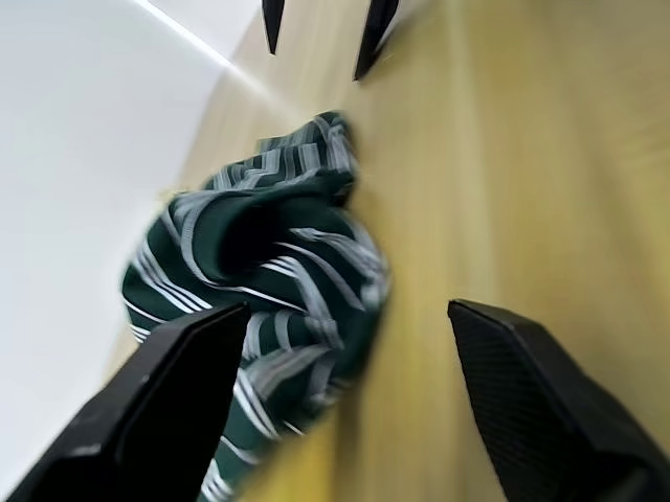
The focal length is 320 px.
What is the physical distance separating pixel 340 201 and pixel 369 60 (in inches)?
5.05

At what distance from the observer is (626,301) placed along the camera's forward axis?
0.098 meters

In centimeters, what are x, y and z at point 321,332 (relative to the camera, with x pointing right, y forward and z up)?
(-1.0, 15.9, -3.1)

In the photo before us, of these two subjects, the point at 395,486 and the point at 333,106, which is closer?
the point at 395,486

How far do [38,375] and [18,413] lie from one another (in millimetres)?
61

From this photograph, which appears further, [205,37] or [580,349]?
[205,37]

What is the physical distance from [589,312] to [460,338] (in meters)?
0.048

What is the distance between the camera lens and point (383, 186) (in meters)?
0.197

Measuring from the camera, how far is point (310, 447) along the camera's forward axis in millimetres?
164

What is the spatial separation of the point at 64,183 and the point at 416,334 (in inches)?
29.28

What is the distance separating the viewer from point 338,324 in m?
0.162

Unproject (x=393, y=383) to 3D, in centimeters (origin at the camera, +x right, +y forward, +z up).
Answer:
(2.4, 14.4, -5.1)

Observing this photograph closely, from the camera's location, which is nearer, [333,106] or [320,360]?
[320,360]

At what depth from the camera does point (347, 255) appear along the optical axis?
0.171m

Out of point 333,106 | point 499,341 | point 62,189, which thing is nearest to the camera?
point 499,341

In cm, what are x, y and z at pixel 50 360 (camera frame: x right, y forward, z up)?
(-49.5, 53.7, -15.4)

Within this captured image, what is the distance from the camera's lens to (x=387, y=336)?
155mm

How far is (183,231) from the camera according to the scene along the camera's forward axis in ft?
0.548

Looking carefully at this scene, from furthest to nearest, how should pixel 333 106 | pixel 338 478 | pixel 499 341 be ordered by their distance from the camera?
pixel 333 106 > pixel 338 478 > pixel 499 341

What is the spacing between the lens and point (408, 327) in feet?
0.488

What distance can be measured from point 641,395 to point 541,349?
0.055 m

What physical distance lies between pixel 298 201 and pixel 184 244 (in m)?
0.065

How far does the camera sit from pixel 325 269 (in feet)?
0.549
